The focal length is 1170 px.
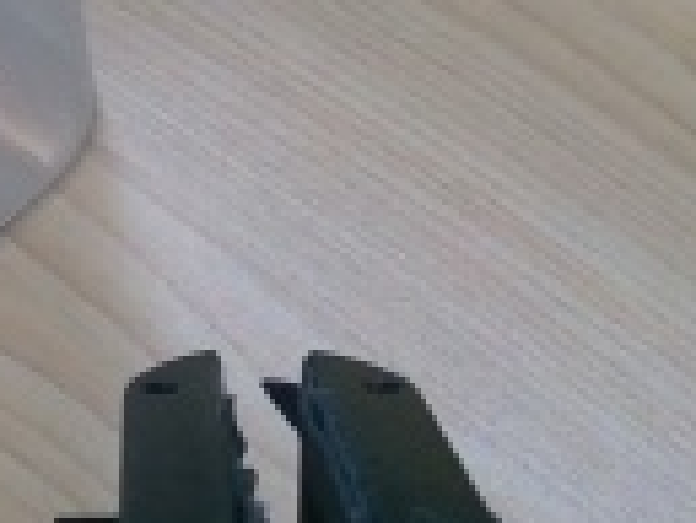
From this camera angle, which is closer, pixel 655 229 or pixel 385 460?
pixel 385 460

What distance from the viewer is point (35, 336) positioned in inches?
8.33

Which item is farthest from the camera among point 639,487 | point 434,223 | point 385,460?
point 434,223

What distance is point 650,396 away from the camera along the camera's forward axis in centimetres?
21.6

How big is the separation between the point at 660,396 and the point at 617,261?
0.03 m

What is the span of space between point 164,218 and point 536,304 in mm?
72

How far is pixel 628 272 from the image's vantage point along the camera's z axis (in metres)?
0.23

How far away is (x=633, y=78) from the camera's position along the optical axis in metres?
0.25

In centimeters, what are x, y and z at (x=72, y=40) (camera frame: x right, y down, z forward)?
(-4.9, -3.9, 20.8)

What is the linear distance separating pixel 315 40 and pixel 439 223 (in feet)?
0.17

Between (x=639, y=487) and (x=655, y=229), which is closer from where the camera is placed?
(x=639, y=487)

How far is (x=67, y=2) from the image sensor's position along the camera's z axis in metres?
0.20

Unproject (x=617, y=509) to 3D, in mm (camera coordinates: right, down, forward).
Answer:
(45, 42, 205)

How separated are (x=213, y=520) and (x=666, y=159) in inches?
7.15

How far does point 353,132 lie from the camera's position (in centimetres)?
24.1

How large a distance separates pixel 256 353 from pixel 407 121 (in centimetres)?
6.0

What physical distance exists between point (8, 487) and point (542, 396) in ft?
0.31

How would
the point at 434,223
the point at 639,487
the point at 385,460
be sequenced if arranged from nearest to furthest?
the point at 385,460 < the point at 639,487 < the point at 434,223

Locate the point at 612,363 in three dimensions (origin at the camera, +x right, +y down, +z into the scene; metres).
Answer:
(0.046, 0.019, 0.219)

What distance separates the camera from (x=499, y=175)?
0.782 ft

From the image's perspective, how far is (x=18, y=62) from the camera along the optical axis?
196 millimetres

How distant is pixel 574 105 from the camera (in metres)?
0.25

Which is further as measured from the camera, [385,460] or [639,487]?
[639,487]
